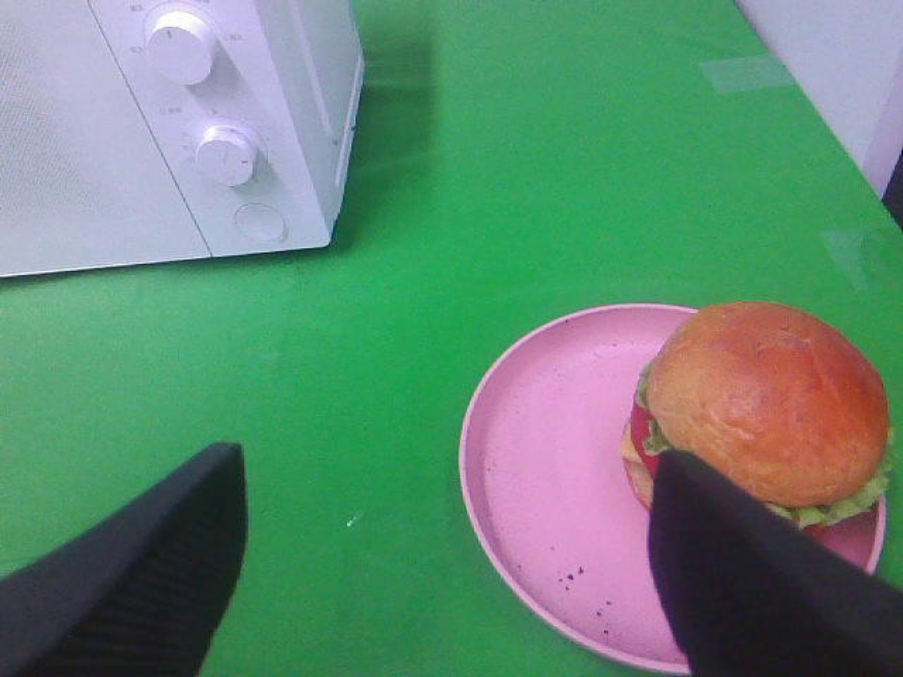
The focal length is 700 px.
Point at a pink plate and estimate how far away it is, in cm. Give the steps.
Position in the image: (543, 467)
Endpoints: (572, 639), (578, 313)
Apparent size = √((578 - 572)² + (639 - 313)²) = 326 px
Physical size ≈ 18.8 cm
Distance from the camera = focal length · physical size / apparent size = 700 · 18.8 / 326 = 40.4 cm
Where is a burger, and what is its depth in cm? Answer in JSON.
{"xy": [769, 402], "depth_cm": 29.5}
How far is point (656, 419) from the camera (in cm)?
33.5
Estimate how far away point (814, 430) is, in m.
0.289
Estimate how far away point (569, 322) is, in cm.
43.8
